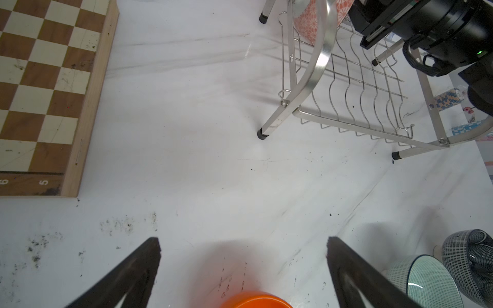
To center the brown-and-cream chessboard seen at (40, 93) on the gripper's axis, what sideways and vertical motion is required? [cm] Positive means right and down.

-19.7, -5.8

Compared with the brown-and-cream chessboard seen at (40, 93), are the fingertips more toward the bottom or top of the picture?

bottom

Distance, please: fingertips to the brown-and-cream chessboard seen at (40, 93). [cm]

23.3

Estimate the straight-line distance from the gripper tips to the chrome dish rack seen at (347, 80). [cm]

40.9

